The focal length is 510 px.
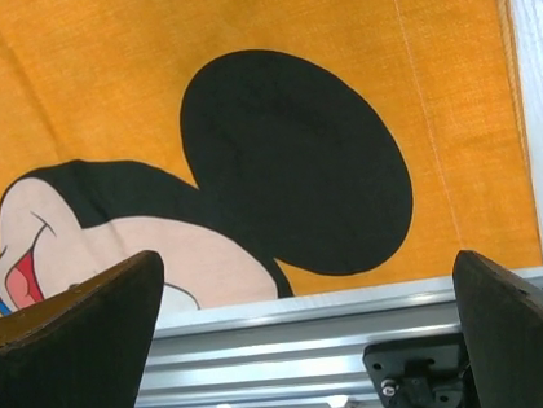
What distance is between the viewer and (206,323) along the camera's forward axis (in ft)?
1.374

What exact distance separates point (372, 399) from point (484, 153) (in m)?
0.236

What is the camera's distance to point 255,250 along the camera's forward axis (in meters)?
0.359

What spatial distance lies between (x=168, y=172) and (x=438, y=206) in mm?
175

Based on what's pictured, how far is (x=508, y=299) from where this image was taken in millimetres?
103

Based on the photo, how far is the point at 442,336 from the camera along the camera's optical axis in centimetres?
35.5

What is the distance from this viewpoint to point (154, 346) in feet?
1.500

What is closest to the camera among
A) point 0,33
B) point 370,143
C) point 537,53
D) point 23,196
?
point 537,53

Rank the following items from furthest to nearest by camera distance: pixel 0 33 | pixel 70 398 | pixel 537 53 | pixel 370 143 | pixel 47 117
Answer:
pixel 47 117
pixel 0 33
pixel 370 143
pixel 537 53
pixel 70 398

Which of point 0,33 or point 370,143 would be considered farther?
point 0,33

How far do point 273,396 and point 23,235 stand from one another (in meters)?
0.244

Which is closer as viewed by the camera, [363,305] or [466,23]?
[466,23]

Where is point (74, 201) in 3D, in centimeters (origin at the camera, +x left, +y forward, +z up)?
(14.1, 37.9, 0.2)

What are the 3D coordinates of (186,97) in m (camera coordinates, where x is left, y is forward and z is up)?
(0.050, 0.307, 0.064)

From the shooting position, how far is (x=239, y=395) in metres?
0.459

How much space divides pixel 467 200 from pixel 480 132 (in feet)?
0.144

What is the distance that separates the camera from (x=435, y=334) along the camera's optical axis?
1.163 feet

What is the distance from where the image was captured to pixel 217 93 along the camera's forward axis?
0.981 feet

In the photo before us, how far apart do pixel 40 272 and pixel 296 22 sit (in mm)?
307

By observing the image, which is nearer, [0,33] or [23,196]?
[0,33]

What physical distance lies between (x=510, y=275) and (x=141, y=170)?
274 mm

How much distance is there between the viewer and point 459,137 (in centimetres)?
27.2

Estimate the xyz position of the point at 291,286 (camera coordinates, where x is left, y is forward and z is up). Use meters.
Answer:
(-0.015, 0.368, -0.059)
